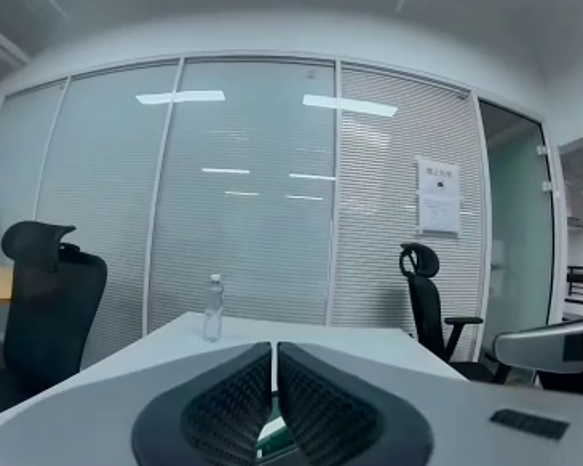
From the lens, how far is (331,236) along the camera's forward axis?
135.8 centimetres

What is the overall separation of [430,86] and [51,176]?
2901mm

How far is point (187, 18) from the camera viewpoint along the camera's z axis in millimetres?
1434

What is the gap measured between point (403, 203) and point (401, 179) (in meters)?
0.15

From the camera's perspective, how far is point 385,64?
144.5 centimetres

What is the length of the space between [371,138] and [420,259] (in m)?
0.80

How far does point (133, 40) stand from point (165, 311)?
2.15 metres

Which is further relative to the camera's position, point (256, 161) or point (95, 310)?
point (256, 161)

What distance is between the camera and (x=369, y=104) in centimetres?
143.9

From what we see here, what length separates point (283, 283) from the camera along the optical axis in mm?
1329

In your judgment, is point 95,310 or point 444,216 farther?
point 444,216

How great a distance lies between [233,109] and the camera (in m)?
1.39

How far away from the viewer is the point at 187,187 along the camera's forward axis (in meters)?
1.34

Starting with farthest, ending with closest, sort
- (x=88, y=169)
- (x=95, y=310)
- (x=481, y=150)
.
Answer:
(x=481, y=150) > (x=88, y=169) > (x=95, y=310)

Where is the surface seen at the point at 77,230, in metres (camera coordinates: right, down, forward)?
(-1.443, -0.011, 1.272)

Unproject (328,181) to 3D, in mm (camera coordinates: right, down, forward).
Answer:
(217, -304, 1384)

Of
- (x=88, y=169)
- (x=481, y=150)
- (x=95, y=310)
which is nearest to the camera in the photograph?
(x=95, y=310)

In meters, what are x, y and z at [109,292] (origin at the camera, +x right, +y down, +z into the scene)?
(-1.149, 0.390, 1.261)

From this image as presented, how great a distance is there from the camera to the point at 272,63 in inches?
56.22

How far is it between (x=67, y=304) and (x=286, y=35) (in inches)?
79.67

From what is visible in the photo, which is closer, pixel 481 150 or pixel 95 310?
pixel 95 310

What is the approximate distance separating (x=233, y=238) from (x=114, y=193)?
0.86 m

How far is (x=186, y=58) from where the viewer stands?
138.2 cm
